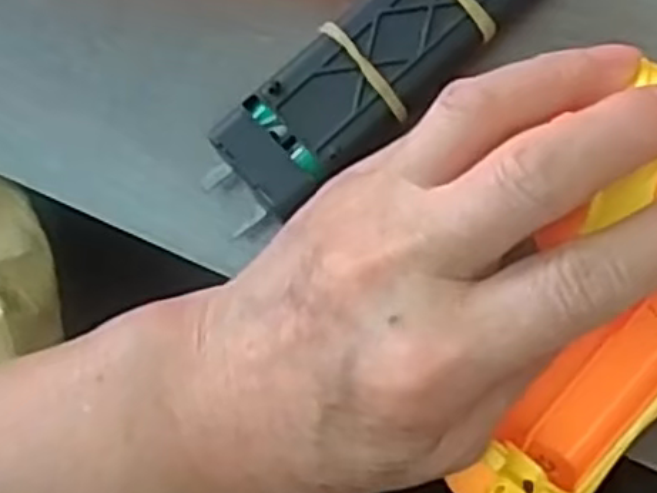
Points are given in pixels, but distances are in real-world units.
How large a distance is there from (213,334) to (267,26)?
0.310ft

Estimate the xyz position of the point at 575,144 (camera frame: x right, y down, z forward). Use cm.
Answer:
(5.0, -2.1, 18.5)

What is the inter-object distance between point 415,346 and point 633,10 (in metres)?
0.137

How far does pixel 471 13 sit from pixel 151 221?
4.32 inches

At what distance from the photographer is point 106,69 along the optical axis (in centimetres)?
27.9

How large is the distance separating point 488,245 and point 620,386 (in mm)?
82

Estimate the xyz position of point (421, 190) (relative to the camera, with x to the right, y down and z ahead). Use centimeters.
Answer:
(2.0, -1.2, 19.8)

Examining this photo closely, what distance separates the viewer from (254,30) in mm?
270

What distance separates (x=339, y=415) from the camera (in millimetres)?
201

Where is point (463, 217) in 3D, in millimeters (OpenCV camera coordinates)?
(27, -6, 187)

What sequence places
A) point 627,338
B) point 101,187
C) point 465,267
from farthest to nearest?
1. point 101,187
2. point 627,338
3. point 465,267

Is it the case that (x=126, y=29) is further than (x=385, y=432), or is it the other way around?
(x=126, y=29)

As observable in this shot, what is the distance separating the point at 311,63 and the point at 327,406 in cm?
9.6

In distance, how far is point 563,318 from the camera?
0.618ft

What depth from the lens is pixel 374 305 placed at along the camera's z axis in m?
0.192

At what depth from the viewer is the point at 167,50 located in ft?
0.905

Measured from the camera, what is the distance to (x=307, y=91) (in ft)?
0.817

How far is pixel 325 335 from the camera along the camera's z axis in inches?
7.83

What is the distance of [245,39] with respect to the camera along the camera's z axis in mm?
271

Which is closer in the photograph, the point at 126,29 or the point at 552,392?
the point at 552,392

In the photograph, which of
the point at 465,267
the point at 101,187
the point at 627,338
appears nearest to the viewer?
the point at 465,267
